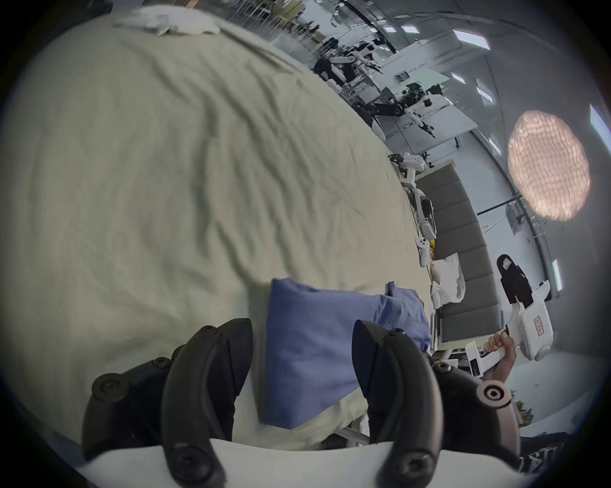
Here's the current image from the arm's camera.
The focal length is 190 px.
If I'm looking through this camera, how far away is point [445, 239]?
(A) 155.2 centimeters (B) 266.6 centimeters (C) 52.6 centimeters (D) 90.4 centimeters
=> D
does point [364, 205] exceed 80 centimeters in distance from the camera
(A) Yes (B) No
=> B
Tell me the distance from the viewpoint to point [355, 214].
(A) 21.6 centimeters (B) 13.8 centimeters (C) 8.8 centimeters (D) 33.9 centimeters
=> D
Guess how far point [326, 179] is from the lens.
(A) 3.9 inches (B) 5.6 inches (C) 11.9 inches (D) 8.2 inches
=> C
